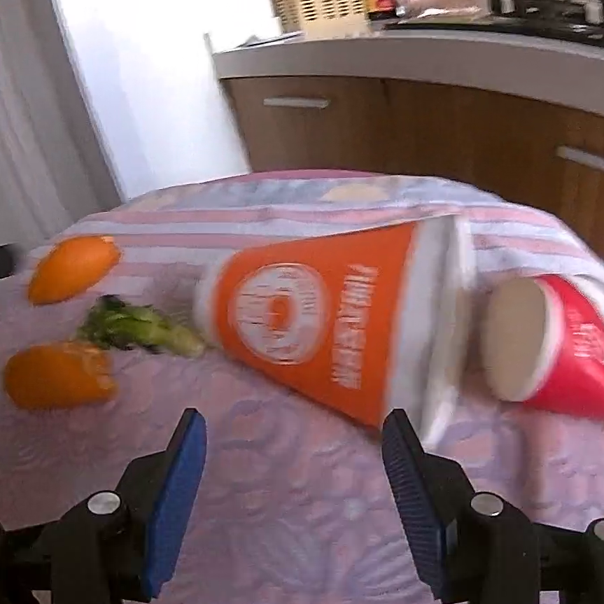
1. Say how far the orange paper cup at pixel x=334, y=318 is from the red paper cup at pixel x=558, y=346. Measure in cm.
9
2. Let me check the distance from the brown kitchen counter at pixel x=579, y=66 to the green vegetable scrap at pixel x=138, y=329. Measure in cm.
39
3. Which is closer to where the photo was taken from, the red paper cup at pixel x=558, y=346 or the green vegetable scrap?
red paper cup
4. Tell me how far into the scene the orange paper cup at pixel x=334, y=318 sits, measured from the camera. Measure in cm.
17
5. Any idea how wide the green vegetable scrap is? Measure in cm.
3
